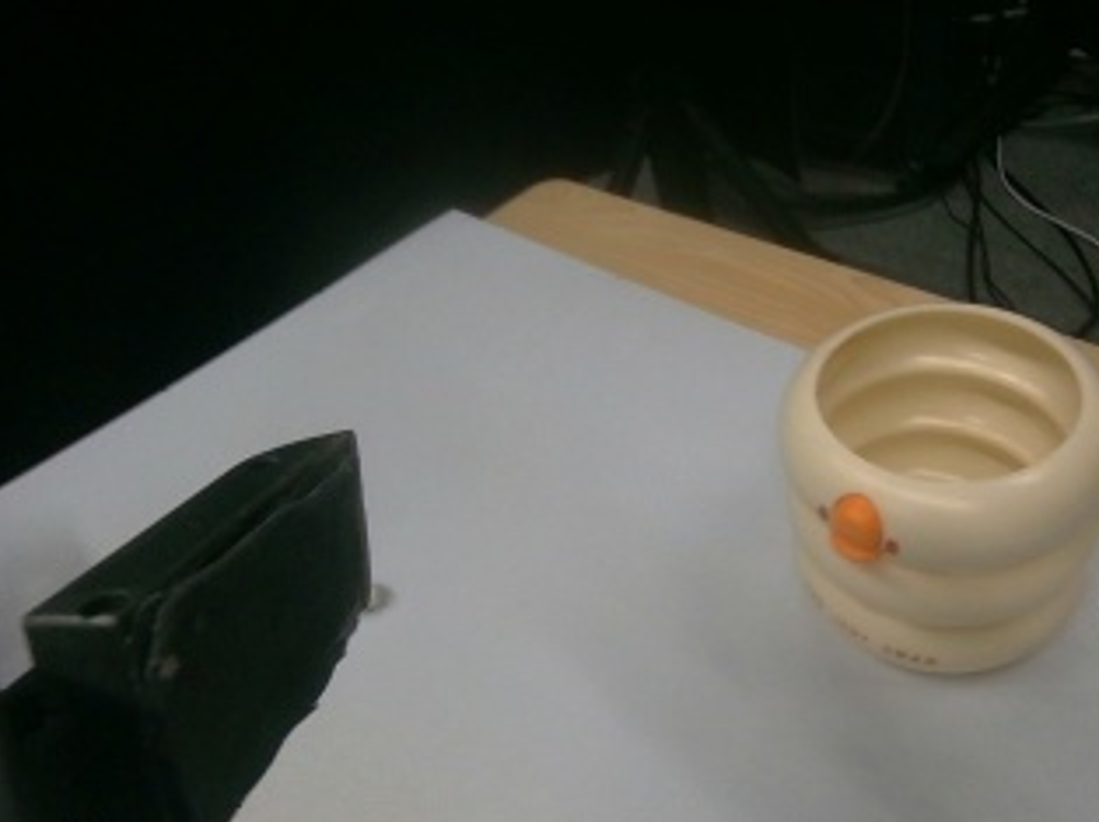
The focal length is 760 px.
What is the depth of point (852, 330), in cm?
26.5
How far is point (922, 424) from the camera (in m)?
0.296
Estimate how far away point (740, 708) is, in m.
0.280
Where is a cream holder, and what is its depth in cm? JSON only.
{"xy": [950, 411], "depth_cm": 29.1}
